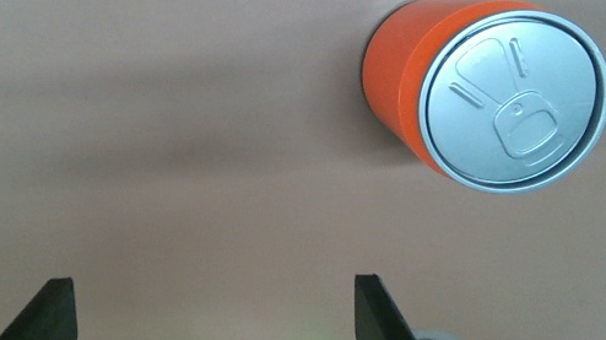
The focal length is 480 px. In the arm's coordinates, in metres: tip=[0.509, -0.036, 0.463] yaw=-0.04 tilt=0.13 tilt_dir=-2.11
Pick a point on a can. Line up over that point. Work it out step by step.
Can: at (493, 88)
Going straight down, the gripper lands at: (256, 75)
Gap right in the picture ≈ 0.209 m
Gap up in the picture ≈ 0.019 m, ignoring height (the point only appears below the landing spot because of the viewpoint)
Picture right, in the arm's axes = (cos(yaw), sin(yaw)) = (cos(-0.04), sin(-0.04)) = (0.999, -0.040)
Picture up, in the arm's axes = (-sin(yaw), cos(yaw)) = (0.040, 0.999)
Move = gap right × picture right + gap up × picture up = 0.209 × (0.999, -0.040) + 0.019 × (0.040, 0.999) = (0.210, 0.011) m
Goal = tip + move = (0.509, -0.036) + (0.210, 0.011) = (0.719, -0.025) m
Distance to move = √(0.210² + 0.011²) = 0.210 m
Already lined up (within 0.02 m)? 0.210 ≥ 0.02, so no
